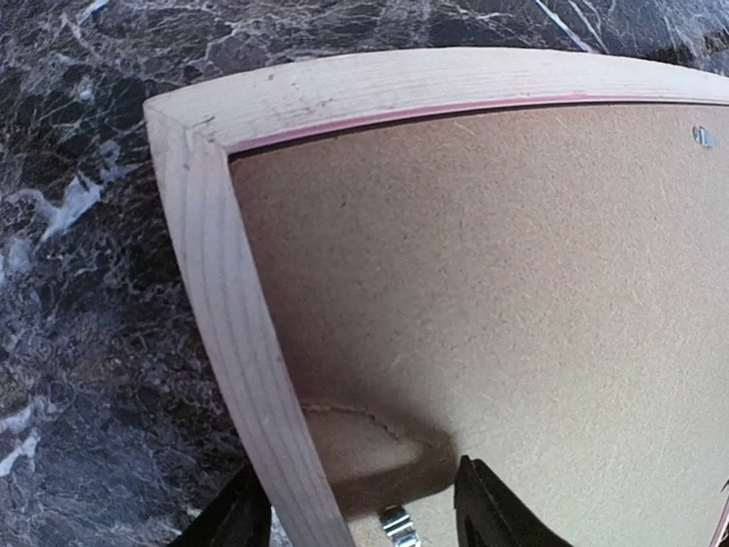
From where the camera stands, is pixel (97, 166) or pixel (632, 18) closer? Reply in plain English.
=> Going with pixel (97, 166).
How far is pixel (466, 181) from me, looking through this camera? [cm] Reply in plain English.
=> The camera is 9.1 cm from pixel (466, 181).
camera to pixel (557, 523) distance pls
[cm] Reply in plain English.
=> The camera is 11.2 cm from pixel (557, 523).
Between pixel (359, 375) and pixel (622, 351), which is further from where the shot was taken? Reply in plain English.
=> Probably pixel (622, 351).
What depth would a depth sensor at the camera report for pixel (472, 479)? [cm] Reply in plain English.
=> Maybe 8.0 cm.
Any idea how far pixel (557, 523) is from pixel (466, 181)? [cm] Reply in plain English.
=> roughly 12.7 cm
